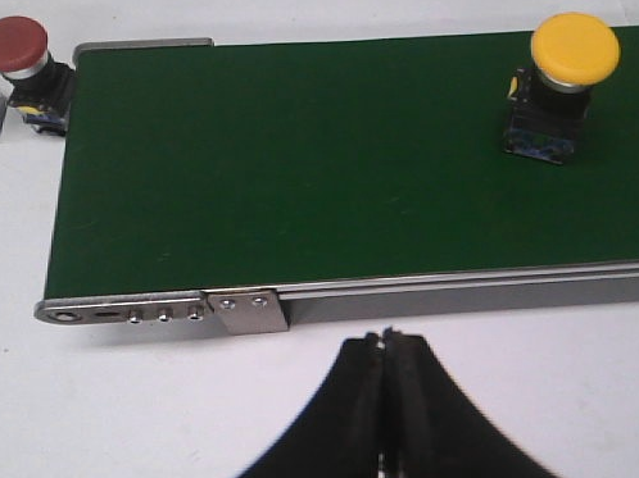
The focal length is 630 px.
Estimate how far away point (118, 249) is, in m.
0.312
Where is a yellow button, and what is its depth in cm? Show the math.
Location: (576, 50)
Endpoints: (531, 49), (619, 49)
Apparent span = 619 - 531 = 88 px
Physical span ~ 3.9 cm
Distance = focal length * physical span / apparent span = 630 * 3.9 / 88 = 27.9 cm
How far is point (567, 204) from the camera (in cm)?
32.7
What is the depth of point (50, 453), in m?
0.337
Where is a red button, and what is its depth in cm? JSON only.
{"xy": [12, 45], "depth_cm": 35.5}
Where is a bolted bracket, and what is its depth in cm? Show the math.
Location: (245, 313)
Endpoints: (214, 312), (282, 312)
Apparent span = 282 - 214 = 68 px
Physical span ~ 3.5 cm
Distance = focal length * physical span / apparent span = 630 * 3.5 / 68 = 32.4 cm
